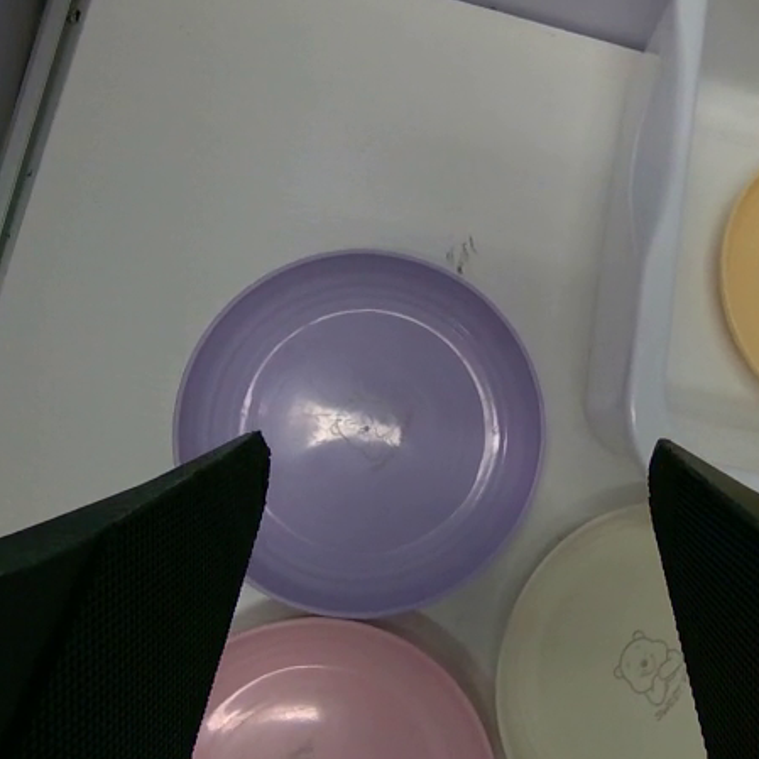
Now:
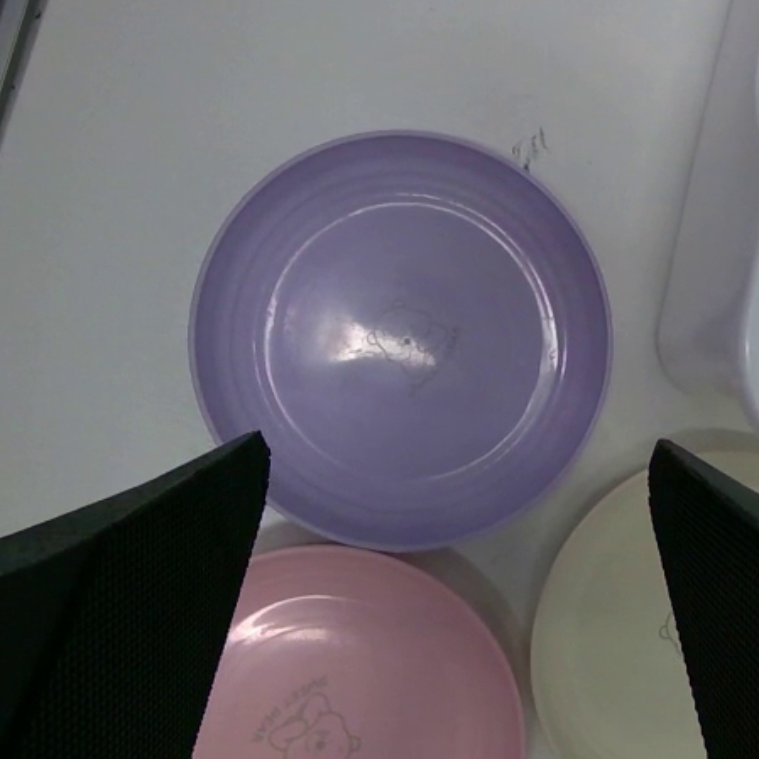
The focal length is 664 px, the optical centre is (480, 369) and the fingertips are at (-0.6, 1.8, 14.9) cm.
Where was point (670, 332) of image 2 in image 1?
[595, 401]
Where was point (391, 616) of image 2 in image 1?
[367, 679]
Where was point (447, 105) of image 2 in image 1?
[388, 223]
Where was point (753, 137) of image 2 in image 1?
[628, 243]
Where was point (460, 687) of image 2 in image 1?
[435, 741]
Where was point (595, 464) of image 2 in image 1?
[540, 523]
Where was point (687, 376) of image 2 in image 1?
[611, 438]
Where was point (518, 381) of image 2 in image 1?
[466, 455]
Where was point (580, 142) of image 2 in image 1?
[505, 245]
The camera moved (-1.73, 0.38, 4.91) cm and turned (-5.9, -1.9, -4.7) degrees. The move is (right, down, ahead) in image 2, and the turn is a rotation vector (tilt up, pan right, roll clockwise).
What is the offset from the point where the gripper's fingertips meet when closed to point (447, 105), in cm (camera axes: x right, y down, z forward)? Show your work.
Match in image 1: (388, 223)
Lens distortion: small
Corrected for the turn = (388, 223) rotated by (5.9, 1.9, 4.7) degrees = (423, 144)
Disparity in y = 144 - 105 = 39 px
Pixels from centre = 144 - 369 = -225 px
Depth = (focal length × move down - pixels from centre × move ahead) / disparity = (664 × 0.38 - (-225) × 4.91) / 39 = (252.32 - (-1104.75)) / 39 = 1357.07 / 39 = 34.8 cm
Right of the camera = (x - centre x) × depth / focal length = (447 - 480) × 34.8 / 664 = -1.7 cm
Down from the camera = (y - centre y) × depth / focal length = (105 - 369) × 34.8 / 664 = -13.8 cm
From the fingertips = (right, down, depth) - fingertips = (-1.7, -13.8, 34.8) - (-0.6, 1.8, 14.9) = (-1.1, -15.6, 19.9) cm
Between the fingers? no
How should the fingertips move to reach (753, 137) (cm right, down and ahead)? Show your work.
Match in image 1: (628, 243)
Lens distortion: small
Corrected for the turn = (628, 243) rotated by (5.9, 1.9, 4.7) degrees = (668, 183)
Disparity in x = 668 - 753 = -85 px
Pixels from centre = 668 - 480 = 188 px
Depth = (focal length × move right - pixels from centre × move ahead) / disparity = (664 × (-1.73) - 188 × 4.91) / (-85) = (-1148.72 - 923.08) / (-85) = -2071.8 / (-85) = 24.4 cm
Right of the camera = (x - centre x) × depth / focal length = (753 - 480) × 24.4 / 664 = 10.0 cm
Down from the camera = (y - centre y) × depth / focal length = (137 - 369) × 24.4 / 664 = -8.5 cm
From the fingertips = (right, down, depth) - fingertips = (10.0, -8.5, 24.4) - (-0.6, 1.8, 14.9) = (10.6, -10.3, 9.5) cm
Between the fingers? no
